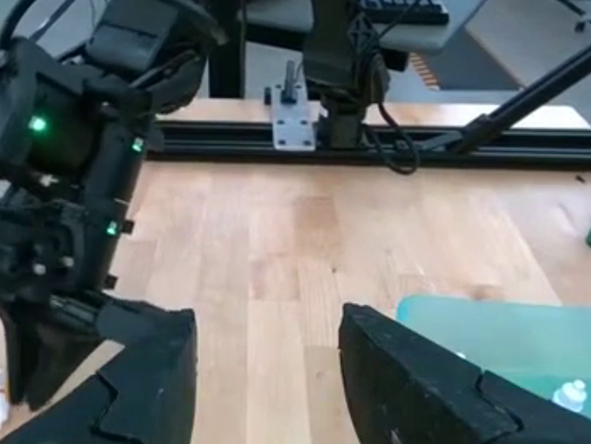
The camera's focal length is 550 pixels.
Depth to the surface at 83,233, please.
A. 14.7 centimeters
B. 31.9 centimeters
B
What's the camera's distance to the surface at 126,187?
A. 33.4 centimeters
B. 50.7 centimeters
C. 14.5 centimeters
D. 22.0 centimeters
A
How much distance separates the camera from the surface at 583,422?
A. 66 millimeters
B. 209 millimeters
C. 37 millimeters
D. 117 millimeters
A
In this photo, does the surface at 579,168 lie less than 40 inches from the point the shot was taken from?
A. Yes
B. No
A
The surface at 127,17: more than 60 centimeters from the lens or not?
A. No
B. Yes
A
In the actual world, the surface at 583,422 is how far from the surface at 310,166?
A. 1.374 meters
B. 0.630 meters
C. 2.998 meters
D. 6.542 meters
B
